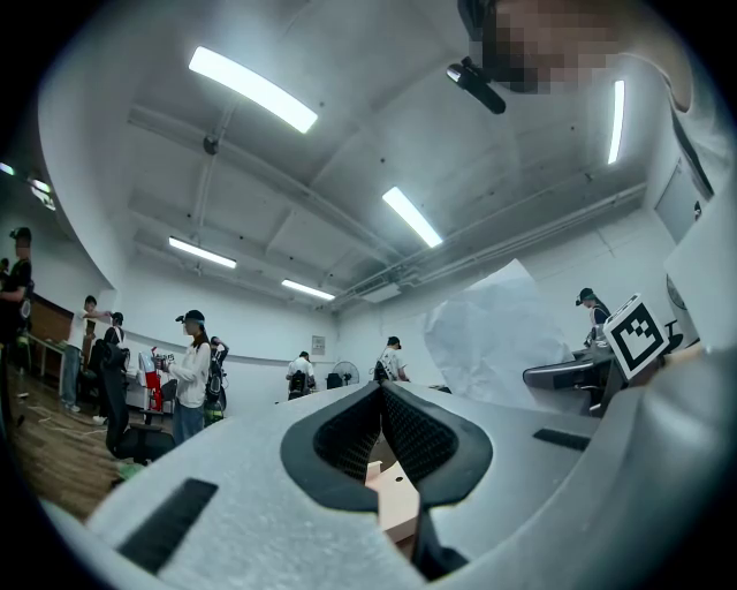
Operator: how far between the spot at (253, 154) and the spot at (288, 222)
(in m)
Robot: 1.204
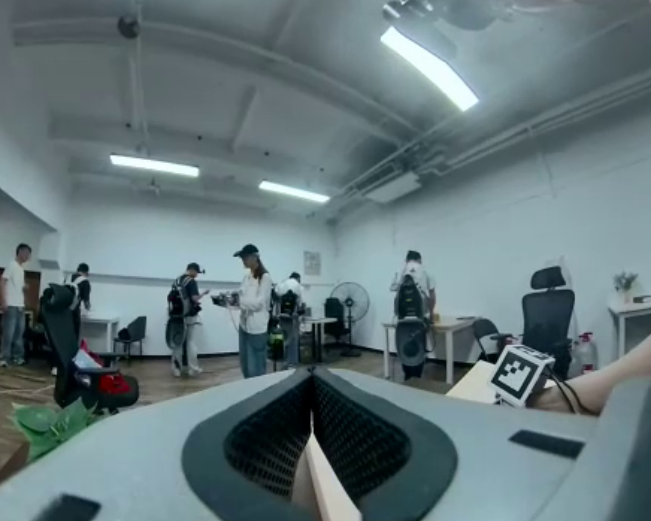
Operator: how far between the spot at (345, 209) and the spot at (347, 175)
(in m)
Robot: 1.229
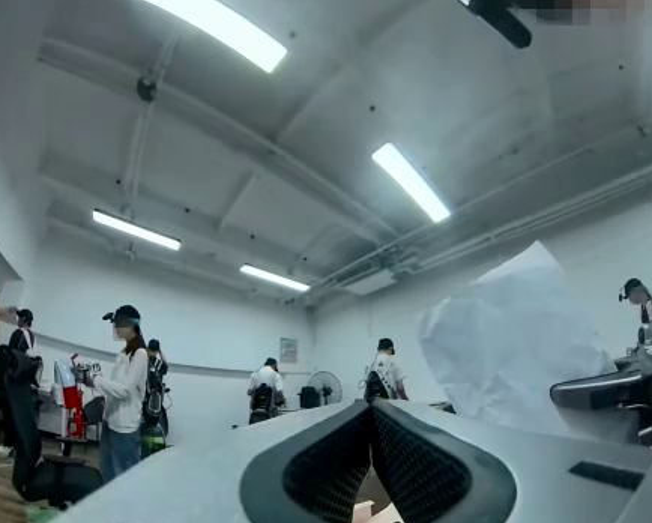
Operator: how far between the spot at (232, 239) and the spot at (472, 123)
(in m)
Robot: 3.752
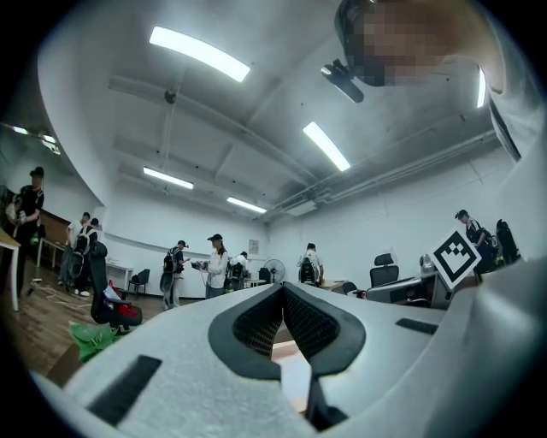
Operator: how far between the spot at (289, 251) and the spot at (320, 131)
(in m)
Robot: 3.786
